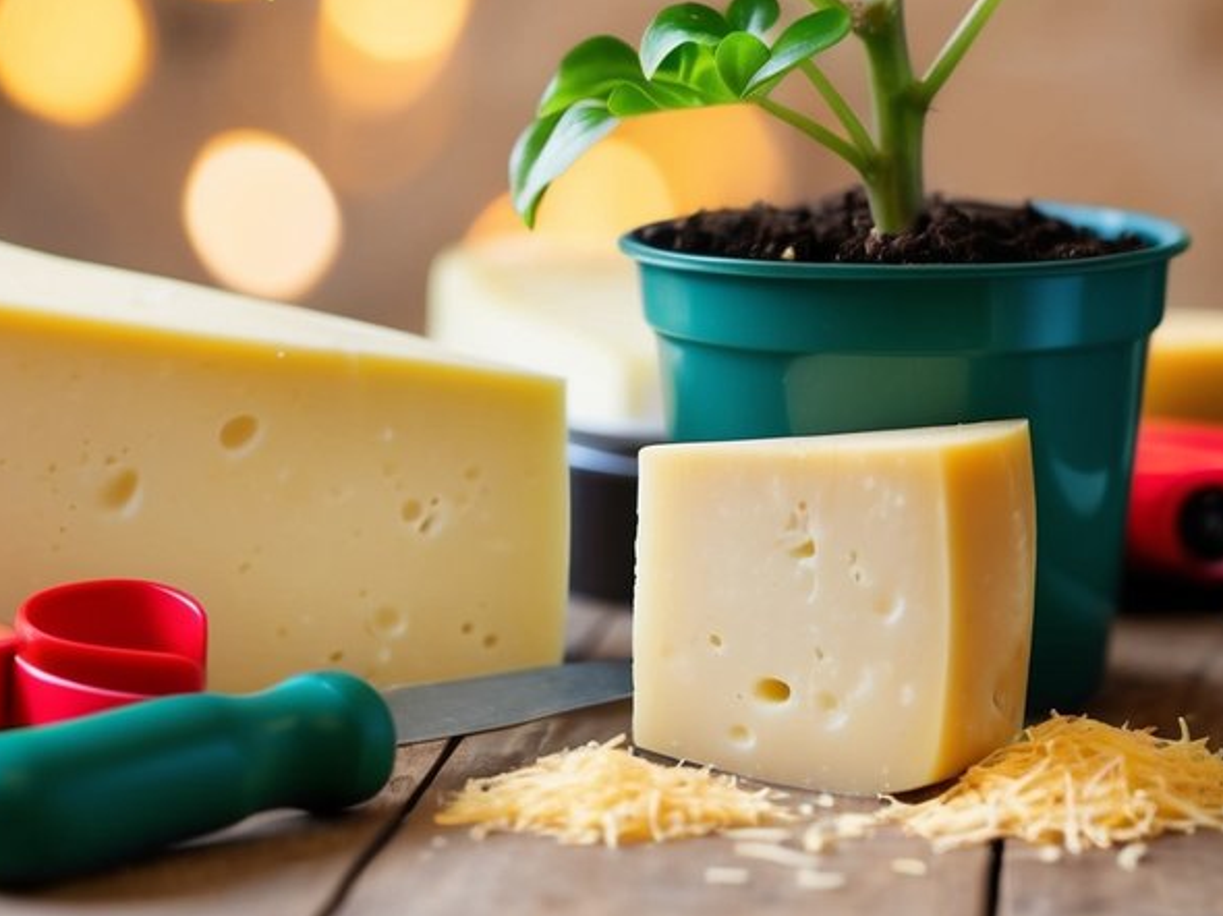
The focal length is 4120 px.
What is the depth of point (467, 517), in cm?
82.6
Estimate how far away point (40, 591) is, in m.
0.80
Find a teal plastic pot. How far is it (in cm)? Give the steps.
Location: (942, 382)
Edge pixels: (624, 245), (1126, 456)
Size in the image = sqrt((1126 - 624)**2 + (456 - 245)**2) = 545 px
Physical size ~ 10.5 cm
Depth = focal length * physical size / size in the image = 4120 * 10.5 / 545 = 79.4 cm
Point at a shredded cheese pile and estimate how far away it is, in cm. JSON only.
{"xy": [1097, 788], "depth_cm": 74.3}
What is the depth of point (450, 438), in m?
0.82
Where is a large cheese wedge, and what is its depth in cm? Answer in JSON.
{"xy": [110, 454], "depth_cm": 81.0}
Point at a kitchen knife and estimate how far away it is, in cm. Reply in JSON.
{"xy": [214, 761], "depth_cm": 71.4}
